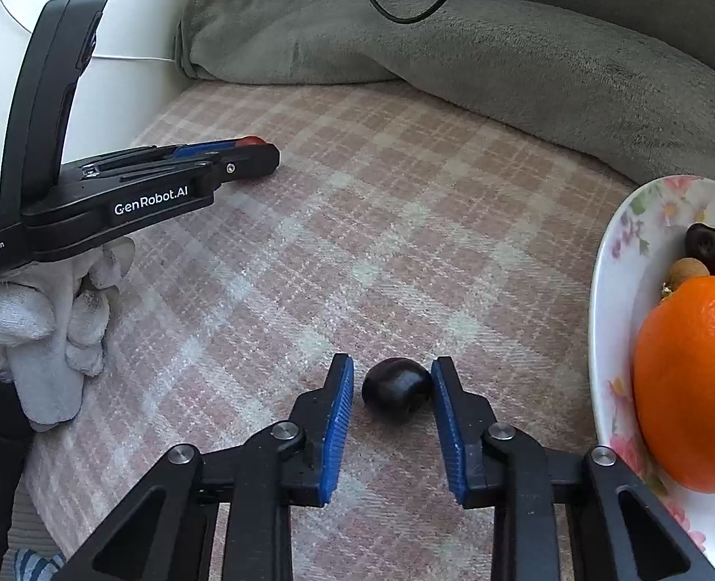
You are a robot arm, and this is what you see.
Query: Would you say the point at column 536, row 454 lies more than 3cm from where the camera is? Format: JSON
Result: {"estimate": true}
Query: For the point at column 610, row 263 and the point at column 344, row 209, which is farther from the camera? Format: JSON
Result: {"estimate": "point at column 344, row 209"}
Query: I'm trying to figure out if the point at column 240, row 45 or the point at column 297, row 268 is closer to the camera. Which? Format: JSON
Result: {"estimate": "point at column 297, row 268"}
Query: What is the Euclidean distance between the point at column 120, row 101 and the point at column 610, row 263, in centimetres? Format: JSON
Result: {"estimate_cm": 43}
Query: Range to the point at column 120, row 101, in centimetres? Format: JSON
Result: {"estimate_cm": 26}
Query: Depth to the point at column 551, row 219, please. Use centimetres. Format: JSON
Result: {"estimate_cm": 14}
